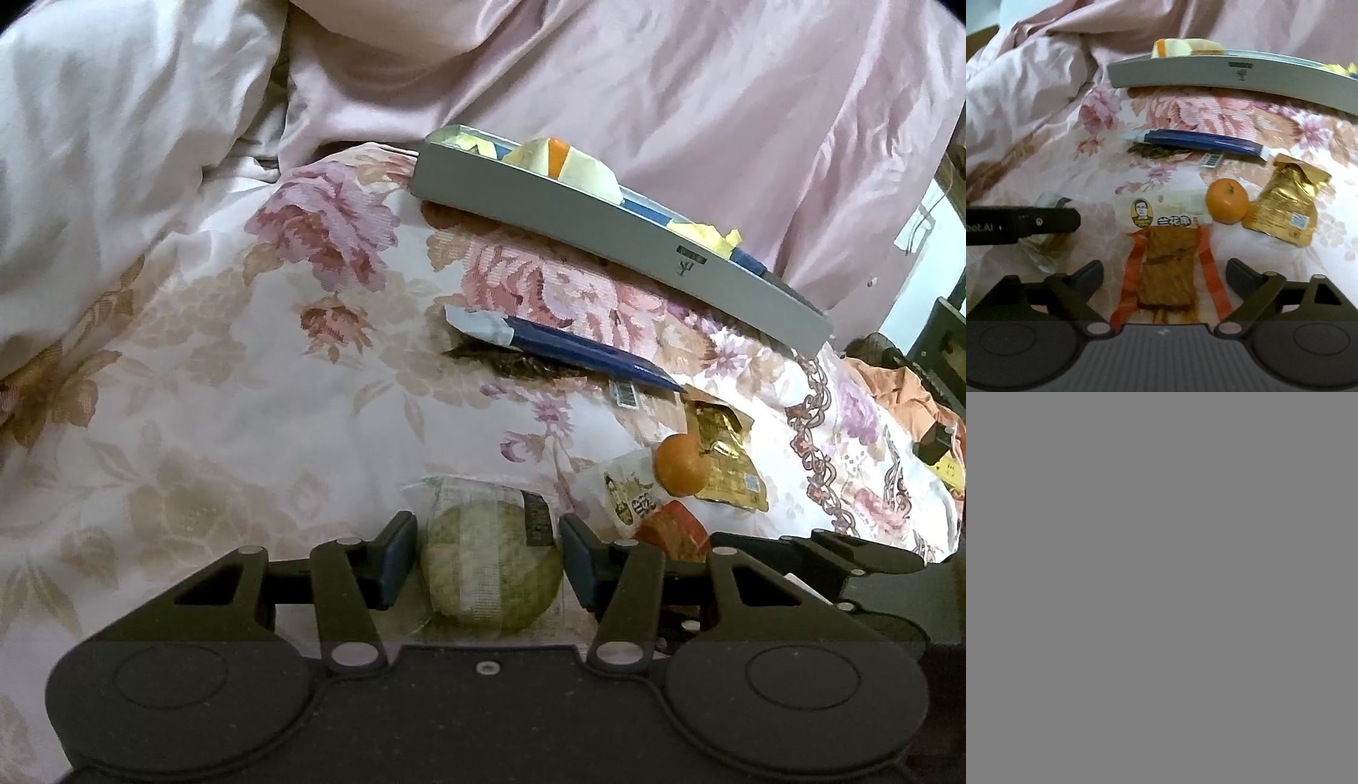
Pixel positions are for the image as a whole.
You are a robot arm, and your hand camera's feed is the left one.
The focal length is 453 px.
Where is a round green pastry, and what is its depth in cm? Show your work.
Pixel: (493, 571)
Edge pixels: (419, 566), (554, 536)
Span in pixels = sqrt((554 - 419)^2 + (566 - 536)^2) = 138 px
True span: about 4.2 cm
Distance from the camera = focal length * true span / span in pixels = 453 * 4.2 / 138 = 13.8 cm
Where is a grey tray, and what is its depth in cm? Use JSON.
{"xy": [605, 227], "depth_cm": 25.1}
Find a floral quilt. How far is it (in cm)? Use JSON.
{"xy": [254, 375], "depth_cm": 19.4}
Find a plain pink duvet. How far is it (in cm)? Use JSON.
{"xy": [665, 91], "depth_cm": 44.0}
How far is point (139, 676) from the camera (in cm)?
4.2
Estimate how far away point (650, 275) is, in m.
0.273
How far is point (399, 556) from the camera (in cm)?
11.4
